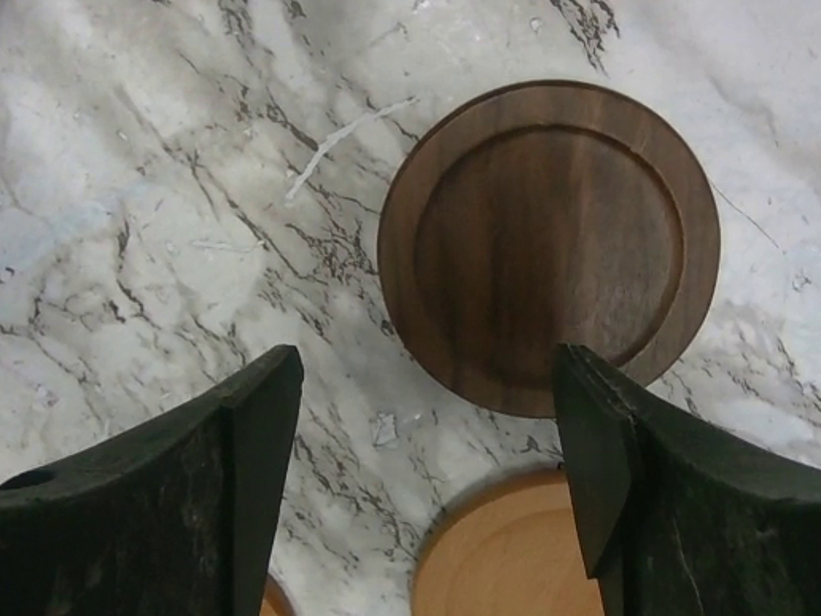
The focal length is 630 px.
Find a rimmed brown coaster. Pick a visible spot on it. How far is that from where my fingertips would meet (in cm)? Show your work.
Where the fingertips would meet: pixel (426, 355), depth ≈ 14.9 cm
Rimmed brown coaster: pixel (549, 218), depth ≈ 16.2 cm
Ahead = object depth − fingertip depth = 16.2 − 14.9 = 1.3 cm
Right of the fingertips ≈ 3.1 cm
Down from the fingertips ≈ -3.4 cm
Total distance = √(ahead² + right² + down²) = √(1.3² + 3.1² + (-3.4)²) = 4.8 cm
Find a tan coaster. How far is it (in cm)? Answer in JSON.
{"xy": [503, 589], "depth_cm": 19.0}
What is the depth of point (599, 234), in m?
0.16
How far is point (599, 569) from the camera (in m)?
0.11
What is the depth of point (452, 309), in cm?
16.9
